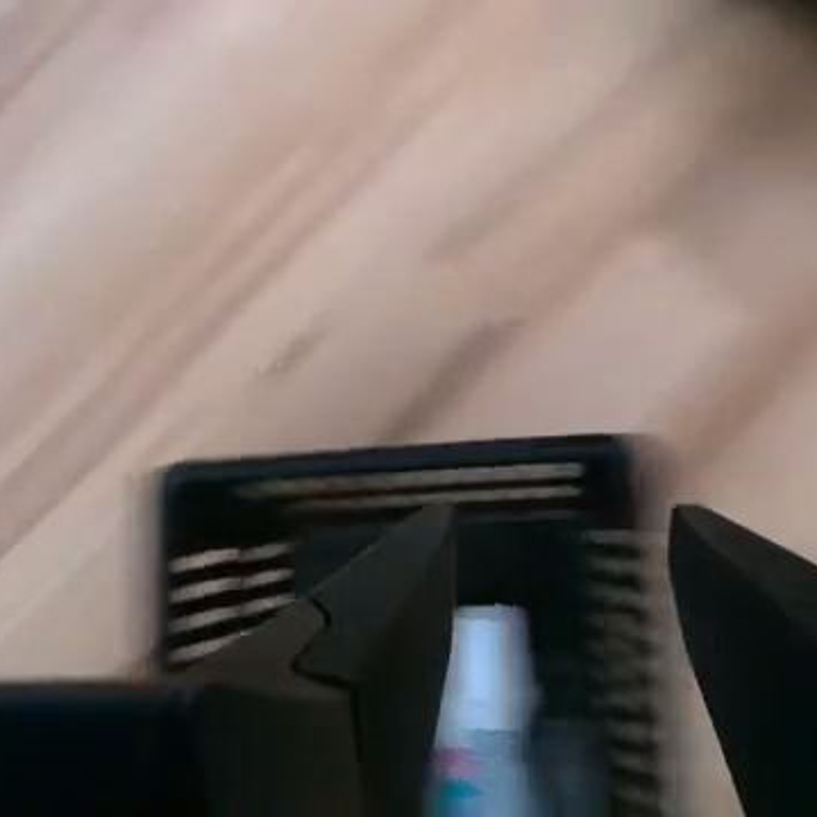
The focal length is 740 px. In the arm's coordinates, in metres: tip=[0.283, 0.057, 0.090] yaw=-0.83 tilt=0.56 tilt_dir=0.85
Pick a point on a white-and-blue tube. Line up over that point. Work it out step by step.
White-and-blue tube: pixel (493, 659)
Spot straight below the gripper: (562, 552)
Gap right in the image ≈ -0.017 m
Gap up in the image ≈ -0.025 m
Image right, in the arm's axes = (cos(yaw), sin(yaw)) = (cos(-0.83), sin(-0.83)) = (0.675, -0.738)
Image up, in the arm's axes = (-sin(yaw), cos(yaw)) = (0.738, 0.675)
Move = gap right × image right + gap up × image up = -0.017 × (0.675, -0.738) + (-0.025) × (0.738, 0.675) = (-0.030, -0.004) m
New position = tip + move = (0.283, 0.057) + (-0.030, -0.004) = (0.253, 0.053) m
Distance to move = √((-0.030)² + (-0.004)²) = 0.030 m
Already lined up (within 0.02 m)? 0.030 ≥ 0.02, so no
